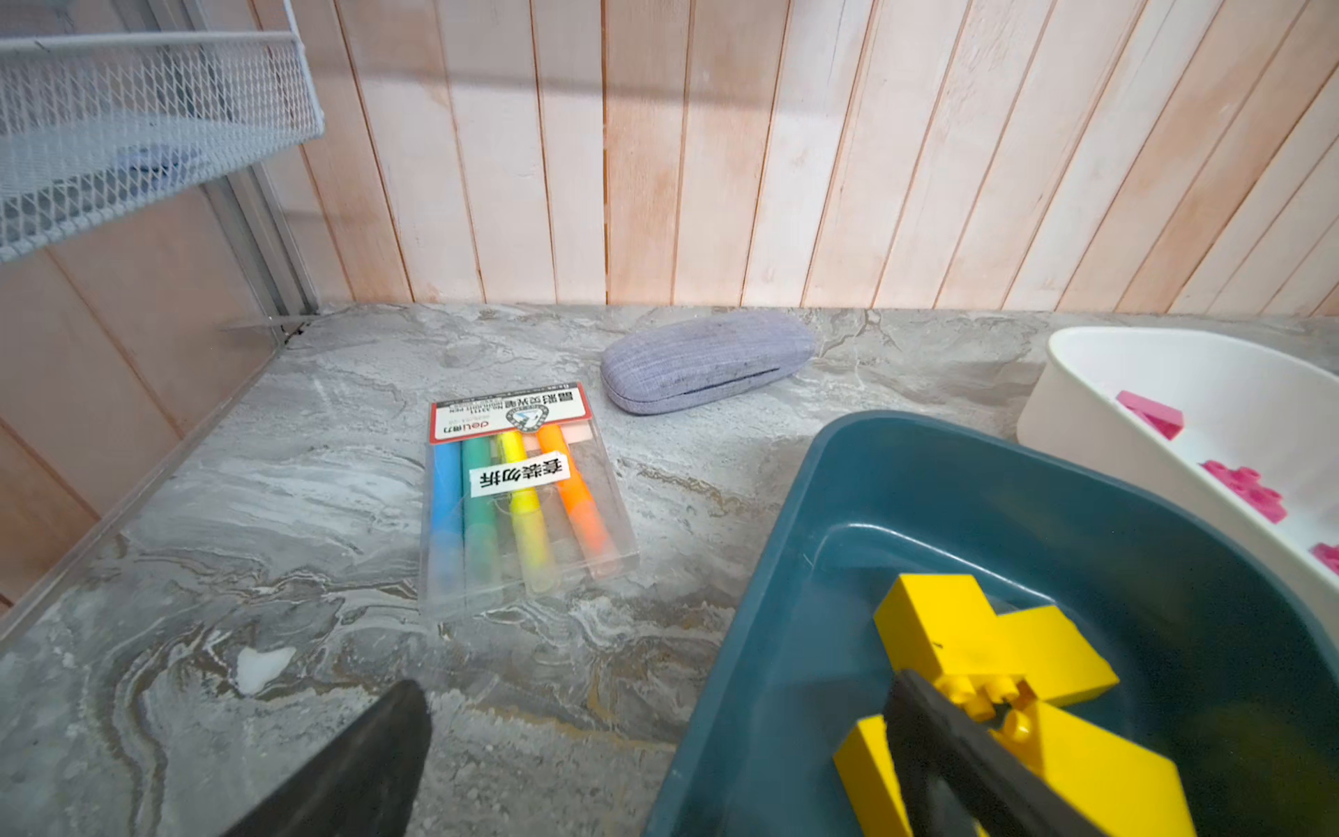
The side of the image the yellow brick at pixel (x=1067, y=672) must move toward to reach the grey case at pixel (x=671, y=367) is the left.
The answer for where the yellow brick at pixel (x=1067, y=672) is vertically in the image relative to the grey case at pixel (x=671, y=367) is down.
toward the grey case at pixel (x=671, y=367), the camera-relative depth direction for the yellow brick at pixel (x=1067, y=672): farther
